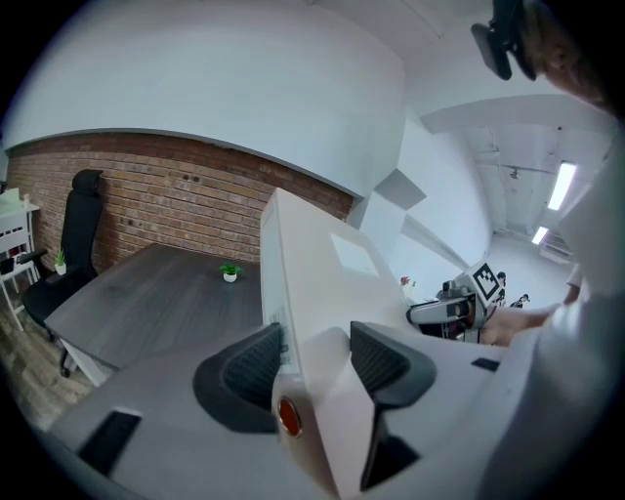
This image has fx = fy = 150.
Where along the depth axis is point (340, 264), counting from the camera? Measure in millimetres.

139 millimetres.

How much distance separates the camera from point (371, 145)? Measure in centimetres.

86.0 centimetres.

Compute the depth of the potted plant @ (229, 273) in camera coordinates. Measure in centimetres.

64.3 centimetres.

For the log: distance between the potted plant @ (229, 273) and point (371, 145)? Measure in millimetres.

1191 millimetres.

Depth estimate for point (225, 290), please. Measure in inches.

23.2 inches.

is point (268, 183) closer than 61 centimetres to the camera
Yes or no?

No.

